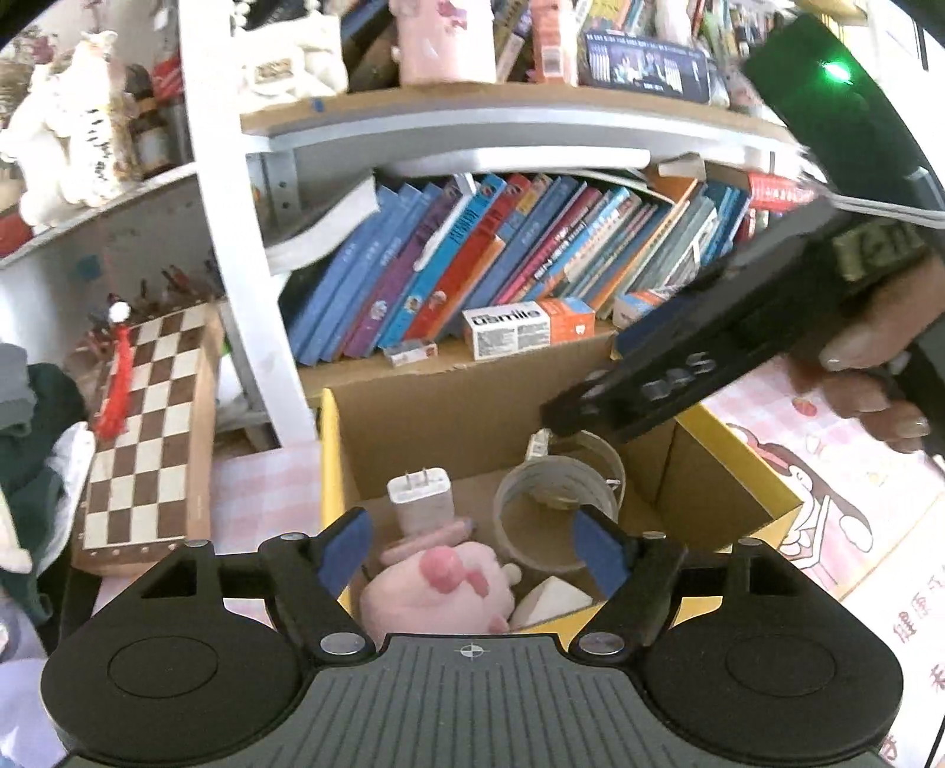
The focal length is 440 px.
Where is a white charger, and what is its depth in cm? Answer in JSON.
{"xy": [421, 497], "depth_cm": 30.5}
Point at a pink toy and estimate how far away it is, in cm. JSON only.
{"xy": [444, 590], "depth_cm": 19.7}
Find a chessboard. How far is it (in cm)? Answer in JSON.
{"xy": [146, 502], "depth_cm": 28.8}
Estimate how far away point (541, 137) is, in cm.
55.4
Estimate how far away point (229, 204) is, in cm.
30.3
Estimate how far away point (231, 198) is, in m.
0.301
